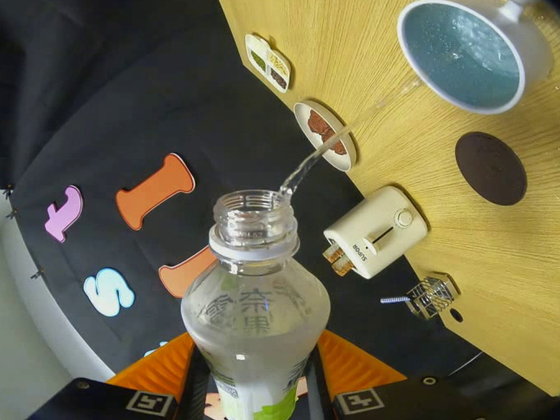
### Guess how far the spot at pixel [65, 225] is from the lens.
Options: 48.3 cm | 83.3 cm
83.3 cm

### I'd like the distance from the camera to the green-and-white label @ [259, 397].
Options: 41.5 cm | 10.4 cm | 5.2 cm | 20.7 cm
10.4 cm

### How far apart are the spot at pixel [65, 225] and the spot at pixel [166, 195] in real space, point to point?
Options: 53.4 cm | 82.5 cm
53.4 cm

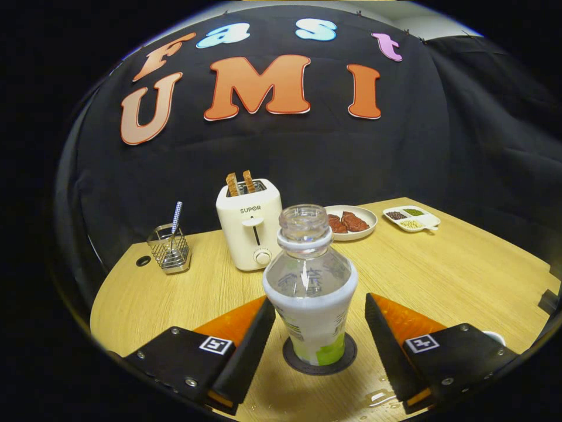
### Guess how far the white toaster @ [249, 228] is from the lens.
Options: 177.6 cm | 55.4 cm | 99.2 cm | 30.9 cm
30.9 cm

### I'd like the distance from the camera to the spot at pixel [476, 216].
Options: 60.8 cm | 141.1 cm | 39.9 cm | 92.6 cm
60.8 cm

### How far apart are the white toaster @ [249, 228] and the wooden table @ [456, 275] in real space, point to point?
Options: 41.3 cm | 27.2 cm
41.3 cm

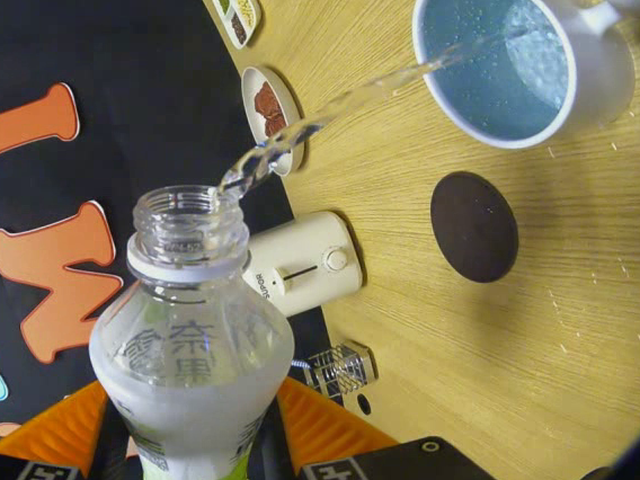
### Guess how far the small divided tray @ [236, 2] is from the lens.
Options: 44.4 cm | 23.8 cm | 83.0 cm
44.4 cm

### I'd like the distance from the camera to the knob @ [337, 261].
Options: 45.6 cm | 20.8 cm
45.6 cm

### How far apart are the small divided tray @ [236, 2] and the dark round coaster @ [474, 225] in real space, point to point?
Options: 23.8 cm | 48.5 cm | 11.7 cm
48.5 cm

